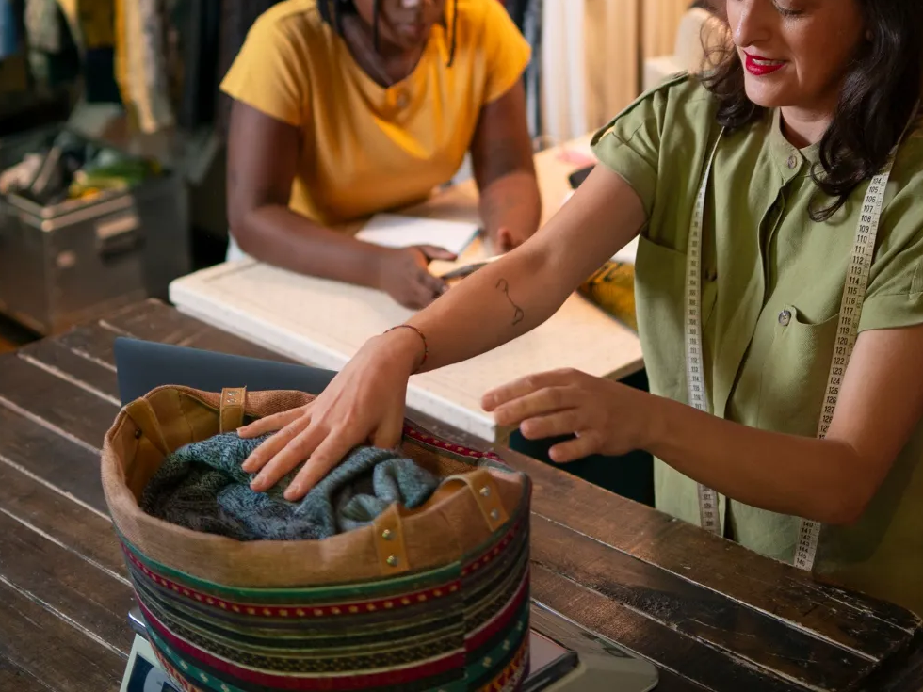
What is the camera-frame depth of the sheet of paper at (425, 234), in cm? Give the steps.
Edge pixels: (360, 229), (473, 239)
Physical size across the view ~ 17.5 cm
Apparent size = sqrt((473 - 360)**2 + (239 - 229)**2) = 113 px
Focal length ~ 1390 px
Distance = focal length * physical size / apparent size = 1390 * 17.5 / 113 = 215.3 cm
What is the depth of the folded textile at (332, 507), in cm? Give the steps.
Edge pixels: (153, 473), (425, 502)
Physical size across the view ~ 20.8 cm
Apparent size = sqrt((425 - 153)**2 + (502 - 473)**2) = 274 px
Distance = focal length * physical size / apparent size = 1390 * 20.8 / 274 = 105.5 cm
